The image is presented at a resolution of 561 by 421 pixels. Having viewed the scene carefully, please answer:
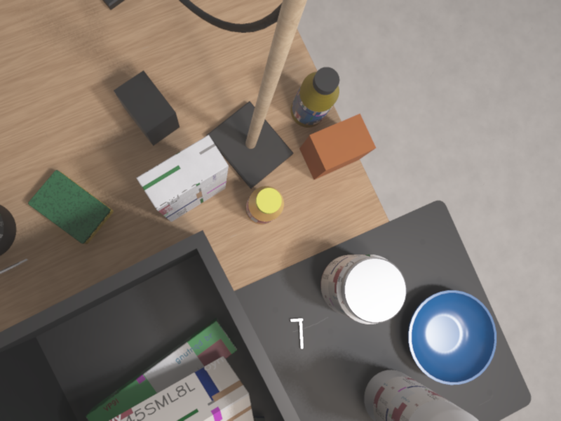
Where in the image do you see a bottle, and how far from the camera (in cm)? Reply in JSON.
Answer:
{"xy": [264, 205], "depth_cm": 59.2}

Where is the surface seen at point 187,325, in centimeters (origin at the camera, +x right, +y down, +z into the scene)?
(-12.3, 15.2, 66.2)

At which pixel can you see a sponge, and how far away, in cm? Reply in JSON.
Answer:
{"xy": [71, 207], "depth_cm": 63.7}

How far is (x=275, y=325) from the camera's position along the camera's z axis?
0.679 metres

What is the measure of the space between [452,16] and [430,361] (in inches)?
52.27

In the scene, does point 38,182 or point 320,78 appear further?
point 38,182

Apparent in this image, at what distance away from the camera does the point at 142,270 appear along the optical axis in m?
0.451

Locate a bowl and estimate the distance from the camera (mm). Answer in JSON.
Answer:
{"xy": [452, 337], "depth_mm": 706}

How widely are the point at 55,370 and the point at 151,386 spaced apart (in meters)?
0.130

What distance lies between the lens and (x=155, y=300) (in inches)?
25.96

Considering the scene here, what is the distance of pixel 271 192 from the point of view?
23.42 inches

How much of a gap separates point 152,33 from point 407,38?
1.139 m

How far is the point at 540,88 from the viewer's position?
166.6 cm

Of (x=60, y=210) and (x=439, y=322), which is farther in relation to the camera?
(x=439, y=322)

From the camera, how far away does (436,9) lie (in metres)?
1.644

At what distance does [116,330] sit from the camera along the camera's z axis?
64.9 centimetres

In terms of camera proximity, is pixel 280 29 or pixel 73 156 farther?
pixel 73 156

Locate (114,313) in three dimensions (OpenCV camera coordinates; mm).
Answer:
(-216, 134, 651)

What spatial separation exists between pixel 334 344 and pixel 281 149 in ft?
0.910

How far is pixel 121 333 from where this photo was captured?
65.0cm

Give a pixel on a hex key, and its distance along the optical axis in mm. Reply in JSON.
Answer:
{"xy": [300, 330], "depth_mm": 679}
